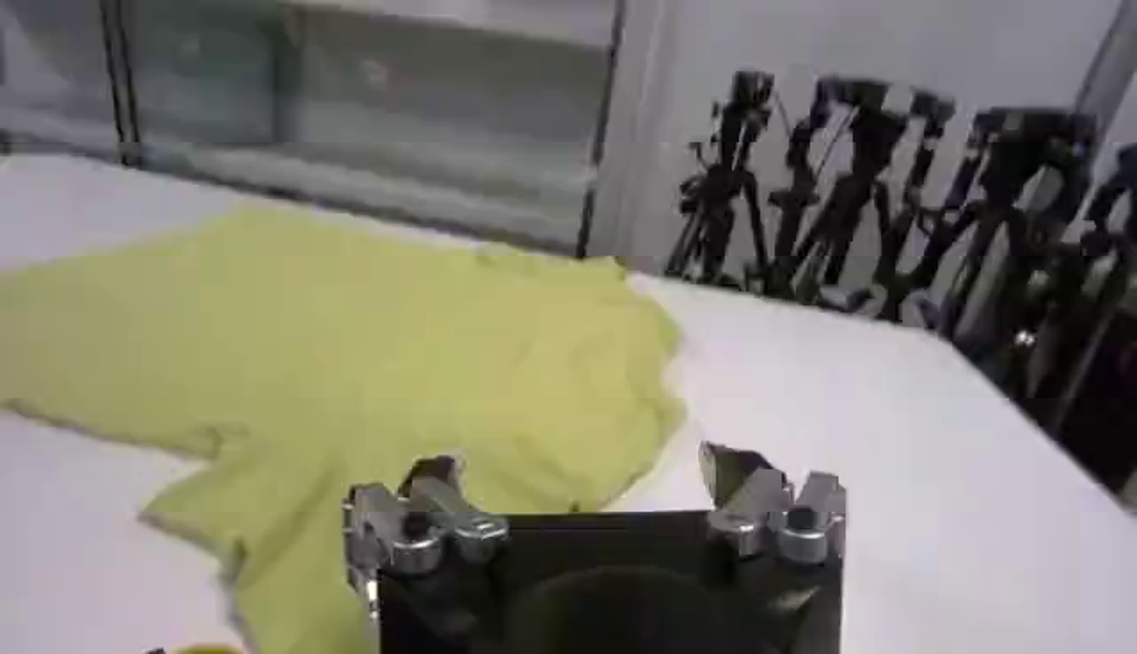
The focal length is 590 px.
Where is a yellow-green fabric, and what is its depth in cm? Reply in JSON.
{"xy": [286, 345], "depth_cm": 35.3}
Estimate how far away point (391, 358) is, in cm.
35.5
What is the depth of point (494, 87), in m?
1.284
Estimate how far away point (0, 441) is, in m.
0.255
